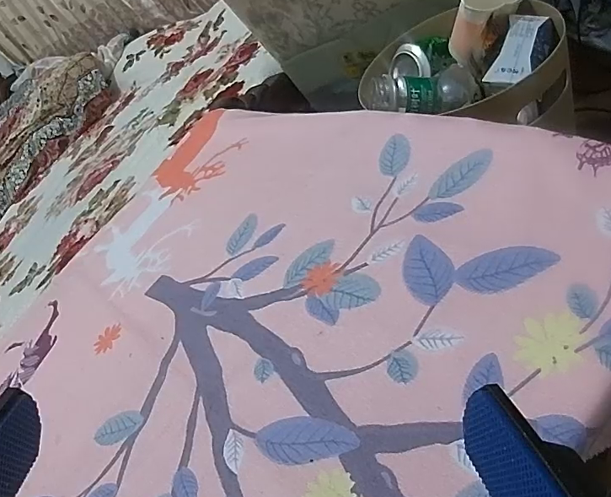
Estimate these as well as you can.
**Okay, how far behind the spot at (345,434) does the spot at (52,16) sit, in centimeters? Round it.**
The spot at (52,16) is 160 centimetres farther back.

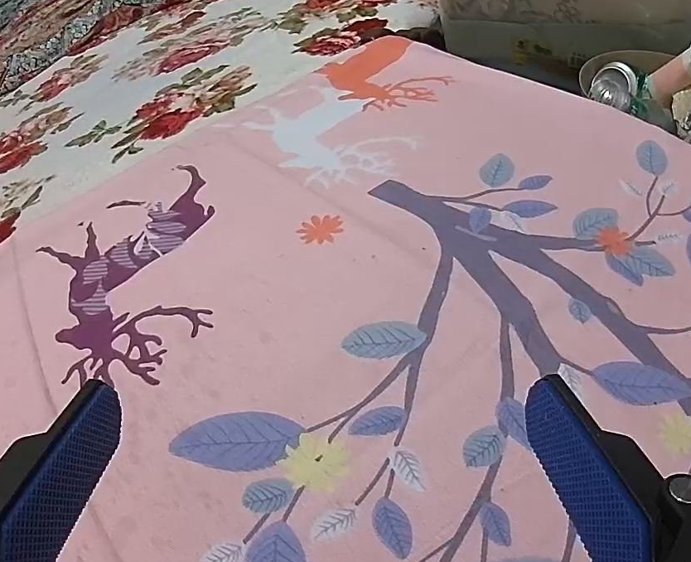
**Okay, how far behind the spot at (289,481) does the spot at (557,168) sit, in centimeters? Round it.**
The spot at (557,168) is 13 centimetres farther back.

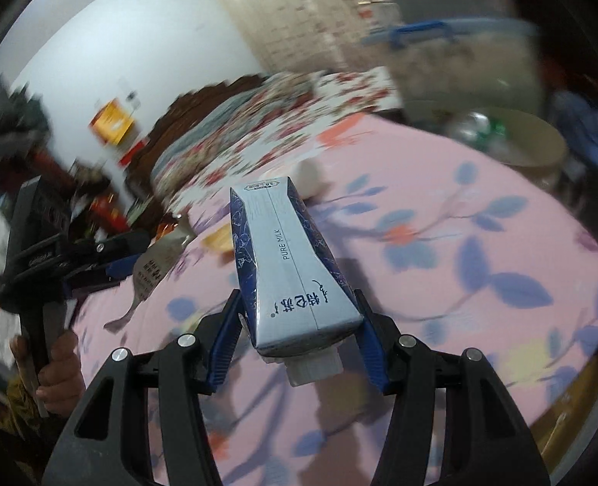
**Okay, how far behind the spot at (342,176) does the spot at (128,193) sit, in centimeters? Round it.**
The spot at (128,193) is 164 centimetres farther back.

